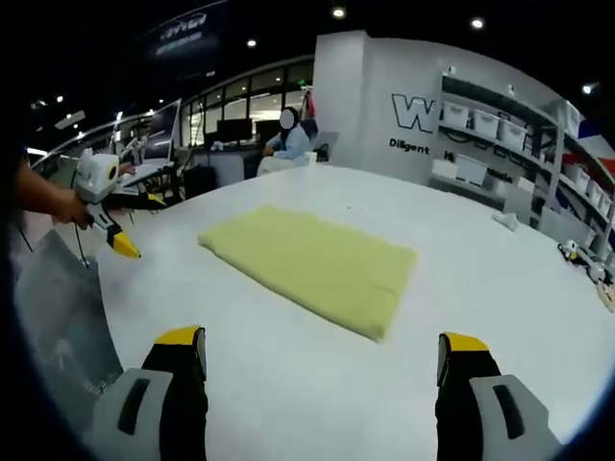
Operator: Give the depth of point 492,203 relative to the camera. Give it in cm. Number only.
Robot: 174.9
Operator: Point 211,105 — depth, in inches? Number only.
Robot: 156.2
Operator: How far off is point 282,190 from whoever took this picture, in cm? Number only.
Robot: 66.5
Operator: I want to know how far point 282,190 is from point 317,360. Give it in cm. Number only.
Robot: 57.5
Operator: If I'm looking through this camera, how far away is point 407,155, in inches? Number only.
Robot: 89.6
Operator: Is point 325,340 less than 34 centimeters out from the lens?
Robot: Yes.
